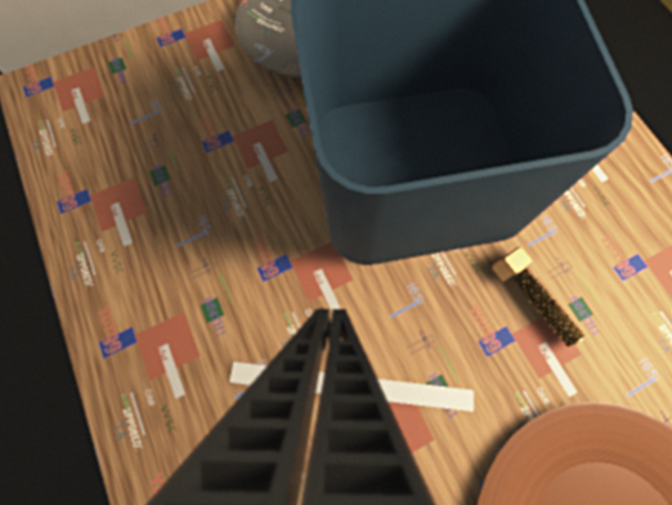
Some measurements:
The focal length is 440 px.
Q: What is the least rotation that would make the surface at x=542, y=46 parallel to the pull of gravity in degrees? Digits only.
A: 0
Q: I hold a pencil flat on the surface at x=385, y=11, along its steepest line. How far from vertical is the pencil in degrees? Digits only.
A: 0
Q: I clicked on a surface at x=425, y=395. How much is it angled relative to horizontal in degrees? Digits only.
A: 0
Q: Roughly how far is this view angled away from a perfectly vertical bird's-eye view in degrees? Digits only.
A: 16
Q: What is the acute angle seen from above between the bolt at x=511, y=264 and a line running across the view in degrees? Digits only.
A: 56
